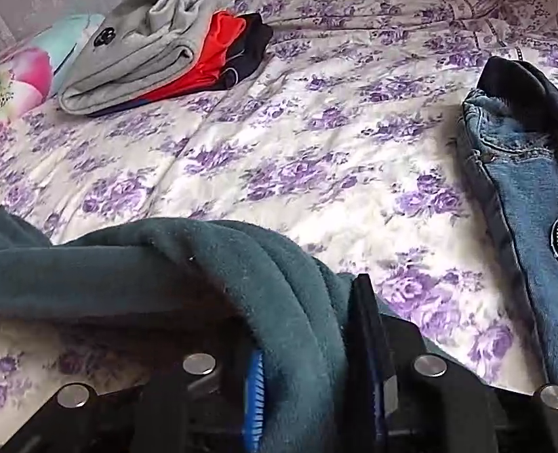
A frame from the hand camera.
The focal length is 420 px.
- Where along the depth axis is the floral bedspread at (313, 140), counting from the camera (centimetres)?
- About 34.9 cm from the camera.
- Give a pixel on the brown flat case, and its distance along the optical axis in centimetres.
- I can't see the brown flat case here.
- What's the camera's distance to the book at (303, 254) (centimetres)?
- I can't find the book in this picture.
